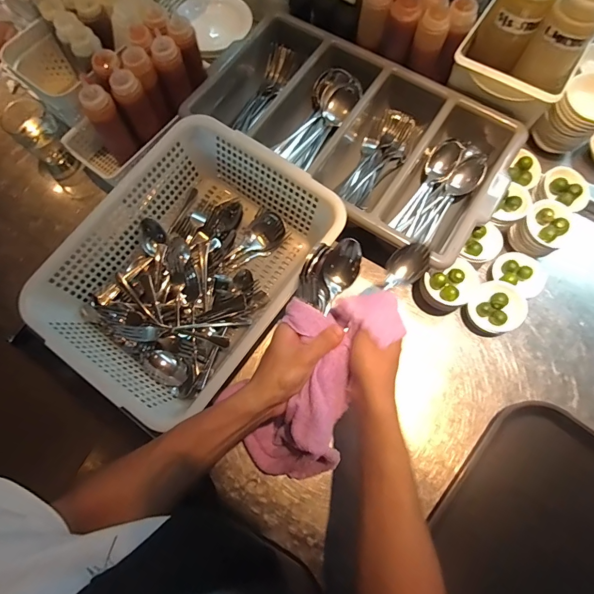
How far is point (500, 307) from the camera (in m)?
0.571
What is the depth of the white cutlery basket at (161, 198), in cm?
57.7
